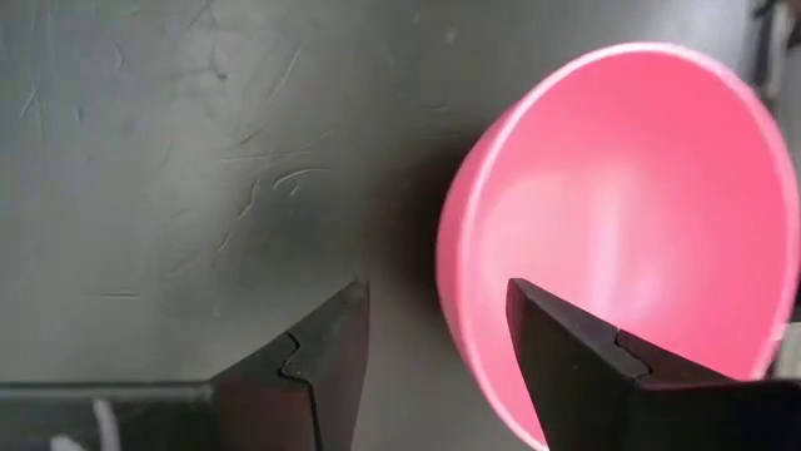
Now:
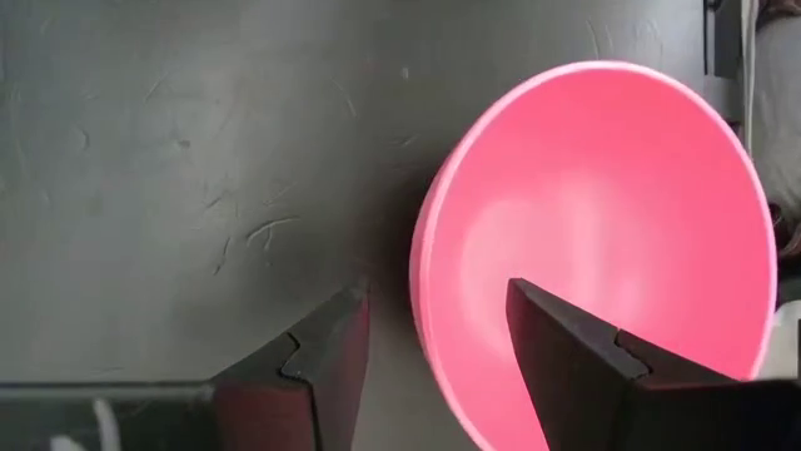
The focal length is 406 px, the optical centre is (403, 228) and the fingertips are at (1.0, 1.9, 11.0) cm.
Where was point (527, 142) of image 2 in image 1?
[570, 122]
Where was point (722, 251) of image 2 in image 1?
[742, 256]
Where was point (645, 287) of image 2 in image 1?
[661, 285]
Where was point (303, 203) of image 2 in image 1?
[333, 155]
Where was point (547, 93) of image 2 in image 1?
[598, 72]
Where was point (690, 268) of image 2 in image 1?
[707, 270]
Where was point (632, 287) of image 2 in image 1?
[647, 282]
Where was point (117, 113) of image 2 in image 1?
[156, 36]
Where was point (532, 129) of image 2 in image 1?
[578, 109]
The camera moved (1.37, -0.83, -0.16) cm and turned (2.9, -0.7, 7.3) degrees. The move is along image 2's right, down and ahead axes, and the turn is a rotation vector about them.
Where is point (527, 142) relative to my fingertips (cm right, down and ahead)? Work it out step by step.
Same point in image 1: (570, 122)
Lens distortion: small
Corrected for the turn = (570, 122) rotated by (-2.9, 0.7, -7.3) degrees = (560, 123)
Parallax in x = 560 - 527 = 33 px
Pixels from centre = 560 - 403 = 157 px
Depth = (focal length * move right - pixels from centre * move ahead) / parallax = (406 * 1.37 - 157 * (-0.16)) / 33 = (556.22 - (-25.12)) / 33 = 581.34 / 33 = 17.6 cm
Right of the camera = (x - centre x) * depth / focal length = (527 - 403) * 17.6 / 406 = 5.4 cm
Down from the camera = (y - centre y) * depth / focal length = (142 - 228) * 17.6 / 406 = -3.7 cm
Offset = (right, down, depth) - fingertips = (5.4, -3.7, 17.6) - (1.0, 1.9, 11.0) = (4.4, -5.6, 6.6) cm
Between the fingers? no
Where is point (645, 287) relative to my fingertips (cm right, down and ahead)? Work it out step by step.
Same point in image 1: (661, 285)
Lens distortion: small
Corrected for the turn = (661, 285) rotated by (-2.9, 0.7, -7.3) degrees = (676, 272)
Parallax in x = 676 - 645 = 31 px
Pixels from centre = 676 - 403 = 273 px
Depth = (focal length * move right - pixels from centre * move ahead) / parallax = (406 * 1.37 - 273 * (-0.16)) / 31 = (556.22 - (-43.68)) / 31 = 599.9 / 31 = 19.4 cm
Right of the camera = (x - centre x) * depth / focal length = (645 - 403) * 19.4 / 406 = 11.6 cm
Down from the camera = (y - centre y) * depth / focal length = (287 - 228) * 19.4 / 406 = 2.8 cm
Offset = (right, down, depth) - fingertips = (11.6, 2.8, 19.4) - (1.0, 1.9, 11.0) = (10.6, 0.9, 8.4) cm
Between the fingers? no
